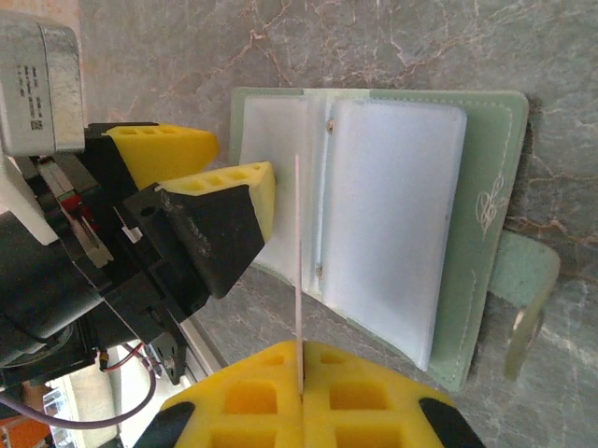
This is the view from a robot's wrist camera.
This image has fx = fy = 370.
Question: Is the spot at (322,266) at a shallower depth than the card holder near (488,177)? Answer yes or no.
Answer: no

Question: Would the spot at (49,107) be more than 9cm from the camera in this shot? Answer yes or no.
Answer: yes

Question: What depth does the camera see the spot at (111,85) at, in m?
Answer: 0.428m

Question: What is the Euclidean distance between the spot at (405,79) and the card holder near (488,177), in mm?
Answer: 47mm

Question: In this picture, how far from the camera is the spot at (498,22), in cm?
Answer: 10.7cm

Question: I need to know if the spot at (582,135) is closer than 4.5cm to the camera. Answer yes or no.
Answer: no

